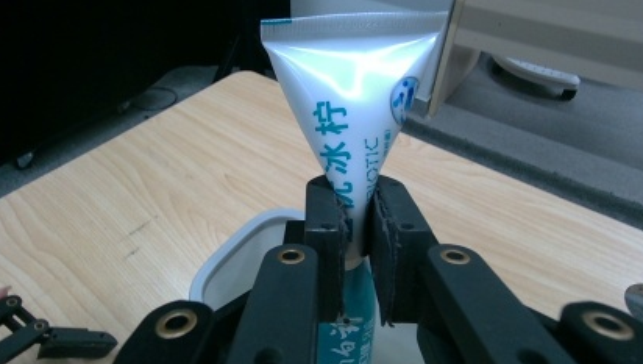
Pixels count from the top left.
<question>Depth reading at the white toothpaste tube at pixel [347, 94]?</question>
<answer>It's about 0.08 metres away.</answer>
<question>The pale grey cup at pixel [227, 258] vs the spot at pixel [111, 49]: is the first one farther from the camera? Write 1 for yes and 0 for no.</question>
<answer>0</answer>
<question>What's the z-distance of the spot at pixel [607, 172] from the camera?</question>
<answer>Its depth is about 1.25 metres.</answer>
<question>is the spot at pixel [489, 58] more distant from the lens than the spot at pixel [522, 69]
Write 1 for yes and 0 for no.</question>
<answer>1</answer>
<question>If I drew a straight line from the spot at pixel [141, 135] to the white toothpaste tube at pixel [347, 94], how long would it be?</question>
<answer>Straight line: 0.41 metres.</answer>
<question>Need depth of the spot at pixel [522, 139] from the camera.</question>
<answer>Approximately 1.38 metres.</answer>
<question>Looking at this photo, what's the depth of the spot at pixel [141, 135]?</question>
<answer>I'd say 0.42 metres.</answer>
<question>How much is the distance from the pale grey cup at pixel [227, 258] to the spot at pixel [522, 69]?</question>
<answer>Looks like 1.81 metres.</answer>
